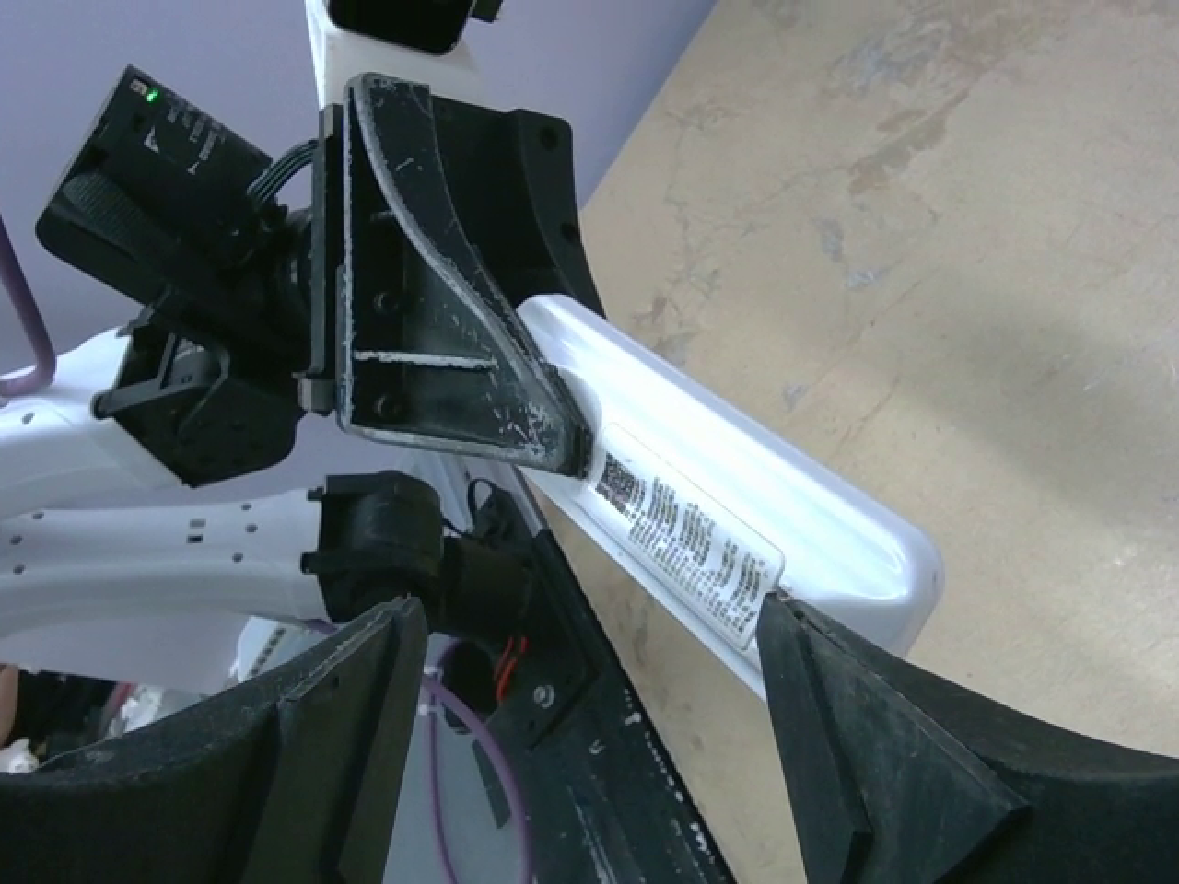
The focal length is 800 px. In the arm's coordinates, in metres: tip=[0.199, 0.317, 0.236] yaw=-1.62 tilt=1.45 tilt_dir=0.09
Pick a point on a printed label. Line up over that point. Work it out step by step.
Printed label: at (715, 562)
Spot straight below the gripper: (705, 632)
Error right in the picture ≈ 0.009 m
Error up in the picture ≈ 0.011 m
Picture right, in the arm's axes = (cos(yaw), sin(yaw)) = (cos(-1.62), sin(-1.62)) = (-0.049, -0.999)
Picture up, in the arm's axes = (-sin(yaw), cos(yaw)) = (0.999, -0.049)
Move = error right × picture right + error up × picture up = 0.009 × (-0.049, -0.999) + 0.011 × (0.999, -0.049) = (0.011, -0.010) m
New position = tip + move = (0.199, 0.317) + (0.011, -0.010) = (0.210, 0.307) m
Length of the move = √(0.011² + (-0.010)²) = 0.015 m
Lined up before moving (within 0.02 m)? 0.015 < 0.02, so yes
